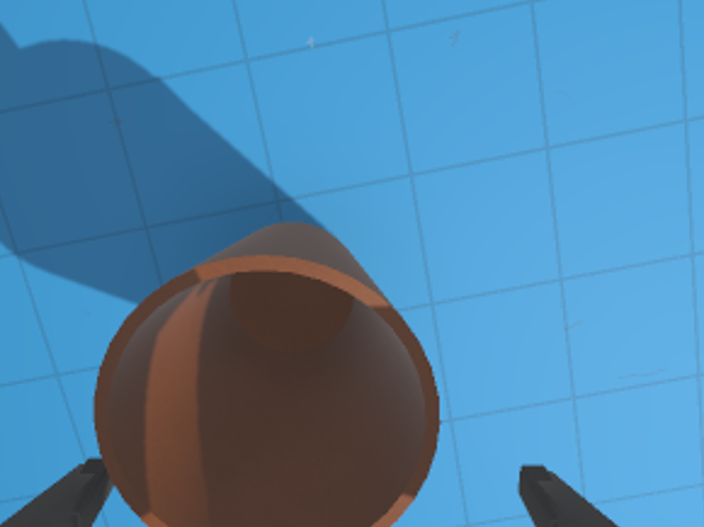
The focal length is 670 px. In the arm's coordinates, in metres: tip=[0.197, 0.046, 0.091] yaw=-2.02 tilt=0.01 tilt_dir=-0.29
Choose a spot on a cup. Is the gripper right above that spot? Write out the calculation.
Cup: pixel (268, 406)
Spot straight below the gripper: (320, 356)
Offset right in the image ~ -0.015 m
Offset up in the image ~ -0.005 m
Image right, in the arm's axes = (cos(yaw), sin(yaw)) = (cos(-2.02), sin(-2.02)) = (-0.434, -0.901)
Image up, in the arm's axes = (-sin(yaw), cos(yaw)) = (0.901, -0.434)
Move = offset right * image right + offset up * image up = -0.015 * (-0.434, -0.901) + (-0.005) * (0.901, -0.434) = (0.002, 0.016) m
Target = tip + move = (0.197, 0.046) + (0.002, 0.016) = (0.199, 0.062) m
Length of the move = sqrt(0.002**2 + 0.016**2) = 0.016 m
Lined up (within 0.02 m)? 0.016 < 0.02, so yes
